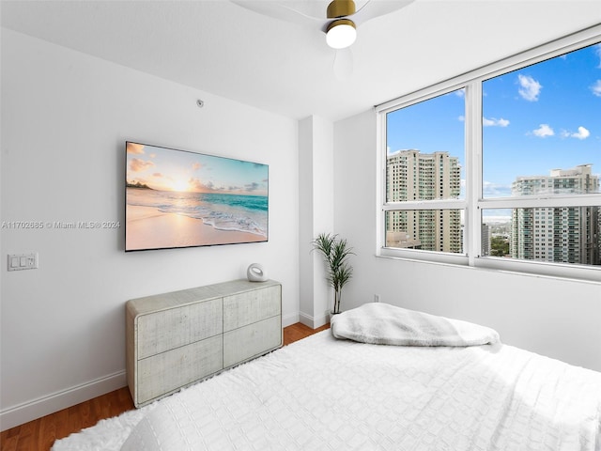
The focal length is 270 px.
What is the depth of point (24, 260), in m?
1.825
